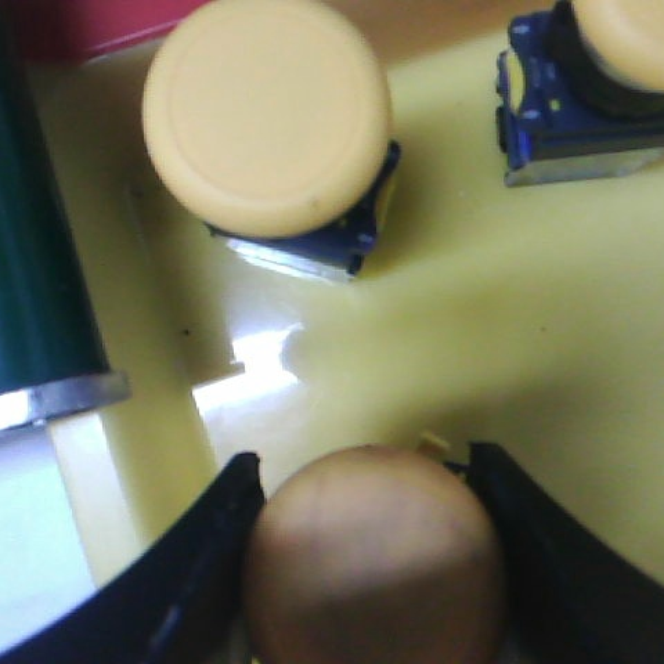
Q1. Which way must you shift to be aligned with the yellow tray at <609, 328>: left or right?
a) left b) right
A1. b

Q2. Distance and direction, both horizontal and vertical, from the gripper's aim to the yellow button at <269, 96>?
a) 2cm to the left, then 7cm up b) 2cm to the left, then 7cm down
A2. a

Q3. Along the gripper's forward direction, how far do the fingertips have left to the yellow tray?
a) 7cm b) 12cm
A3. a

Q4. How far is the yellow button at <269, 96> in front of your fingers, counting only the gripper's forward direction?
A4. 1cm

